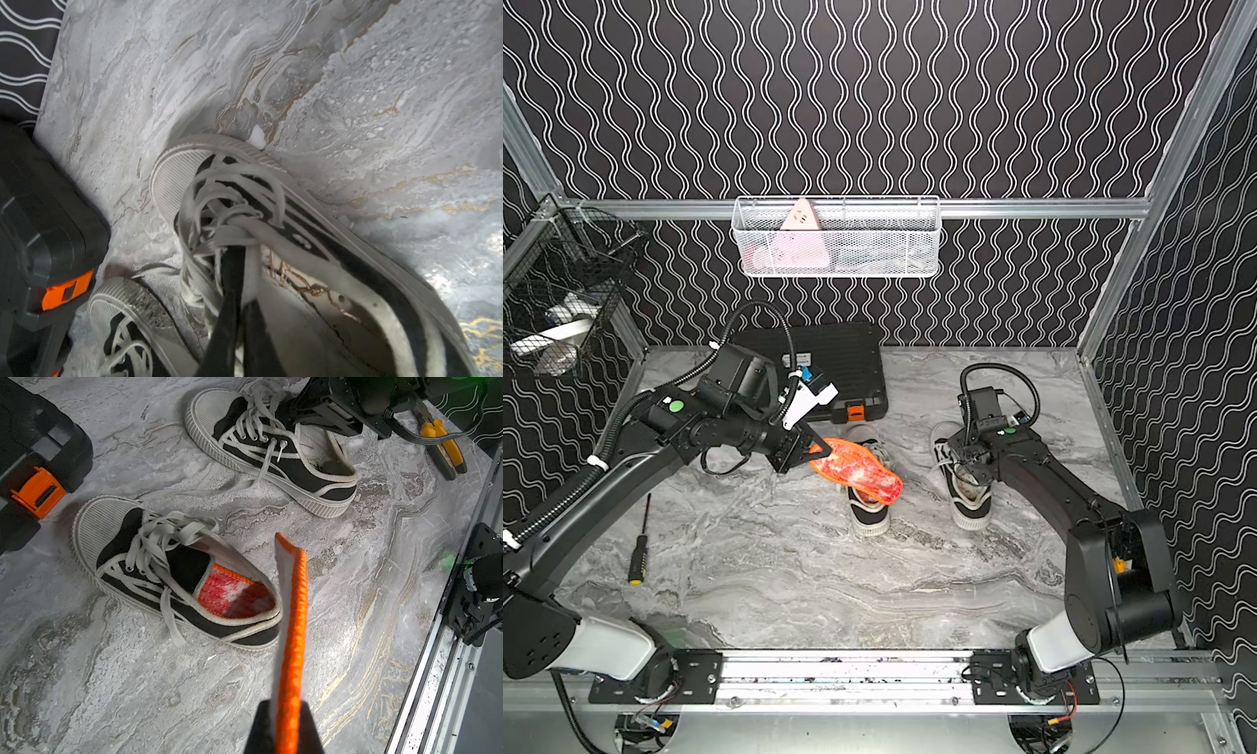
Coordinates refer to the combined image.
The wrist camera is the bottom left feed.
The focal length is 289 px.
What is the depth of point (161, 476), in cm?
36.3
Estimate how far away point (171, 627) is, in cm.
30.4
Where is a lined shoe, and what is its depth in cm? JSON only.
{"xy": [167, 578], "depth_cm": 28.0}
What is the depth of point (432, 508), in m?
0.493
